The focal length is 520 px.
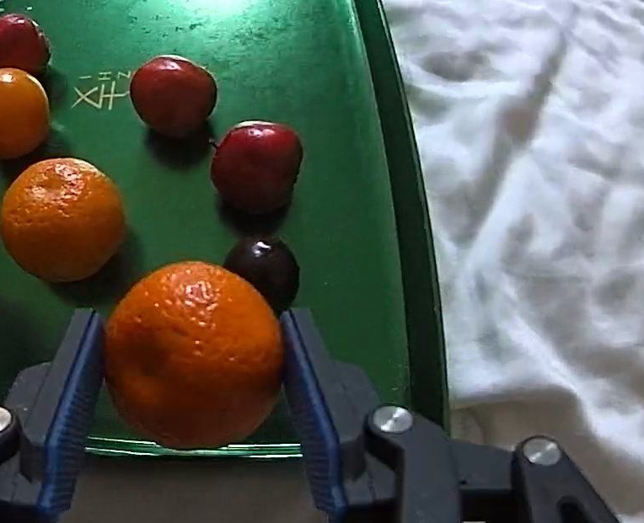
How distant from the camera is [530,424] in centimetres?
17.8

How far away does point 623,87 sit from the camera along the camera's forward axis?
0.24 m

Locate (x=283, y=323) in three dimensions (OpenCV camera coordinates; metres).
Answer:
(-0.008, 0.014, 0.115)

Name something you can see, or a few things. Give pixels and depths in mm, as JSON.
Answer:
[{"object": "green tray", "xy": [392, 93], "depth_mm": 198}, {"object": "rough-skinned orange", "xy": [194, 353], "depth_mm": 100}, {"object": "wide bed", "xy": [584, 26], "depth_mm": 252}]

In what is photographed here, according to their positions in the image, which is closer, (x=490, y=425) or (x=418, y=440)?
(x=418, y=440)

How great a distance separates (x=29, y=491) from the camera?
0.209 ft

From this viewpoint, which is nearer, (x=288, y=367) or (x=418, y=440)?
(x=418, y=440)

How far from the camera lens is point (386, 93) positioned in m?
0.20

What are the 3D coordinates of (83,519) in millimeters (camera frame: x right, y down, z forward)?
(-74, 92, 148)

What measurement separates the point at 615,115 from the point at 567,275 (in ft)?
0.31

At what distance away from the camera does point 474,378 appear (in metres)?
0.18

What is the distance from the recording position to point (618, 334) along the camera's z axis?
0.19 meters

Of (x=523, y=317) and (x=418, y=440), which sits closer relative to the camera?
(x=418, y=440)

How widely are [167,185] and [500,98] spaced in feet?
0.50

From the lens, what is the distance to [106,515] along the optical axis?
0.494ft

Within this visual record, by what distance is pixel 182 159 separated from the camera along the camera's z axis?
20.1cm

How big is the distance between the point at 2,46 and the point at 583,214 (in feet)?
0.86

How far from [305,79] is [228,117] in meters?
0.04
